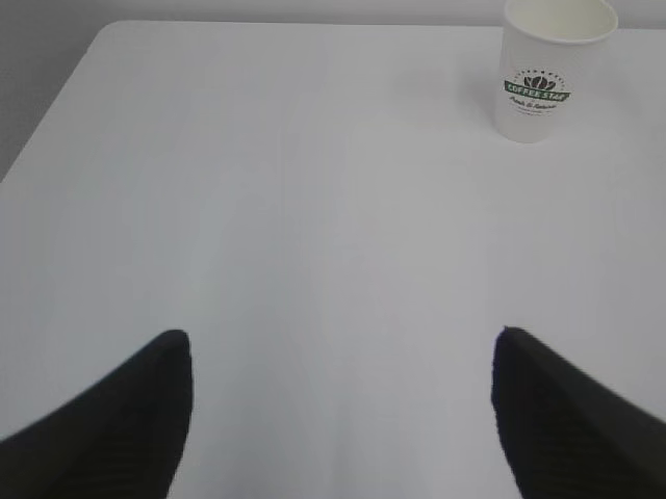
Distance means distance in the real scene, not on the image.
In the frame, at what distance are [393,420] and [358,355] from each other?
0.172 ft

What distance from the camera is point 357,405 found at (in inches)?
13.83

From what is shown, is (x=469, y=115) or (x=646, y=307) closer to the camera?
(x=646, y=307)

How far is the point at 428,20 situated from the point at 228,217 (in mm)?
398

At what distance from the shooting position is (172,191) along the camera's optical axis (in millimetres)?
485

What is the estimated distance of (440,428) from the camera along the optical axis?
339mm

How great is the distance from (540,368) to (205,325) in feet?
1.088

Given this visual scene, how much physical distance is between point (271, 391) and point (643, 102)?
480mm

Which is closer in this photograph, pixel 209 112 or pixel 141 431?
pixel 141 431

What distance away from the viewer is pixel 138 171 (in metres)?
0.503

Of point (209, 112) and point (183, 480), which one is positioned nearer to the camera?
point (183, 480)

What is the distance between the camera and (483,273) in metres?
0.415

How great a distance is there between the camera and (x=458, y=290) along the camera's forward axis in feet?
1.331

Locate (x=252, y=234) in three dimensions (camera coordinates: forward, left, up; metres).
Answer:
(0.449, 0.071, -0.001)

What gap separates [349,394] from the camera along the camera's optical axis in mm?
357

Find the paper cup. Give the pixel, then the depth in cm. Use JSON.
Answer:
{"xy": [546, 68], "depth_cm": 43.6}

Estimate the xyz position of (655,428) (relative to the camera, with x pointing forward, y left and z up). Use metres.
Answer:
(0.078, -0.048, -0.029)

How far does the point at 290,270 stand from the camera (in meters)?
0.423
